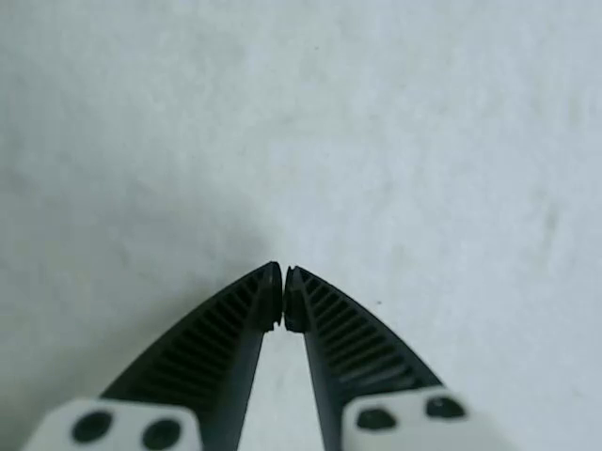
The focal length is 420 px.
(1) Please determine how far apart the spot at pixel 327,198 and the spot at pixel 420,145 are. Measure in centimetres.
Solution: About 4.2 cm apart.
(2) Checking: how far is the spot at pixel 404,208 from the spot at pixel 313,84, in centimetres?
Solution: Approximately 5.7 cm.
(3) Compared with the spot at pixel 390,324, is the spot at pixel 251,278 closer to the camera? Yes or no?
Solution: Yes.
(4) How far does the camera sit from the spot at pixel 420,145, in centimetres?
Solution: Its depth is about 16.3 cm.
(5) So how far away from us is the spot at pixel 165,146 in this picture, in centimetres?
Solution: 14.1 cm or so.
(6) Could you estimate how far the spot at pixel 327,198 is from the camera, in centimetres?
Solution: The camera is 15.6 cm from the spot at pixel 327,198.
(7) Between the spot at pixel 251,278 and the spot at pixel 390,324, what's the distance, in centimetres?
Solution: Looks like 7.0 cm.
